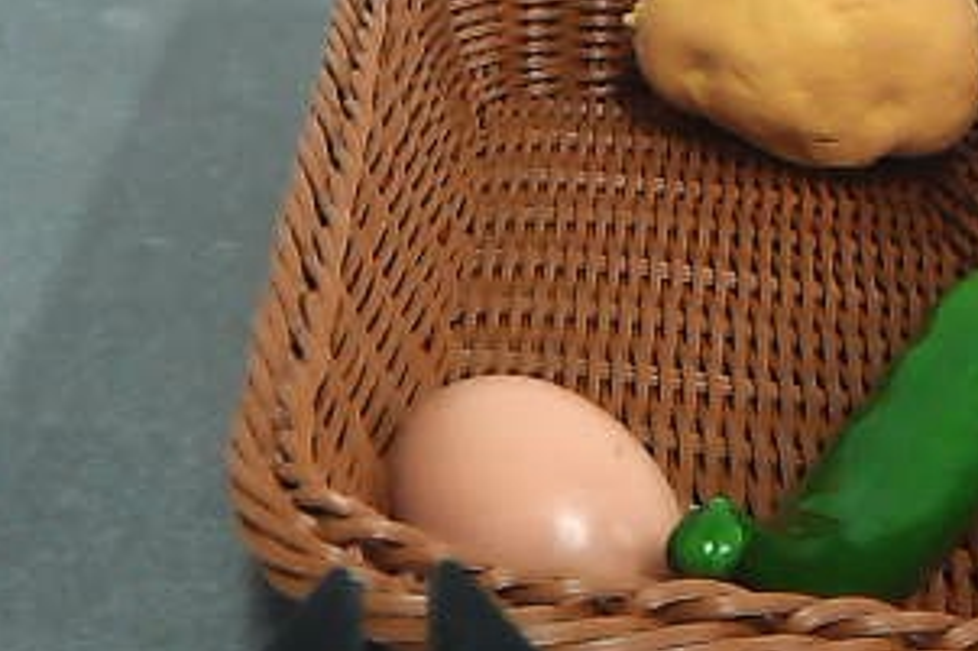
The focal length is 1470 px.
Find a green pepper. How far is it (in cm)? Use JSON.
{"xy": [927, 432], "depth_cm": 27.3}
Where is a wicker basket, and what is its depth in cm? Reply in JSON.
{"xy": [454, 179], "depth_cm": 37.7}
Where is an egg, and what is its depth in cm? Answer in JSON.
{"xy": [529, 477], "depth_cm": 24.1}
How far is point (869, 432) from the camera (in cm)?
27.5
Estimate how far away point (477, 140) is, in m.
0.410
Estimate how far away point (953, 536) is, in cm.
26.6
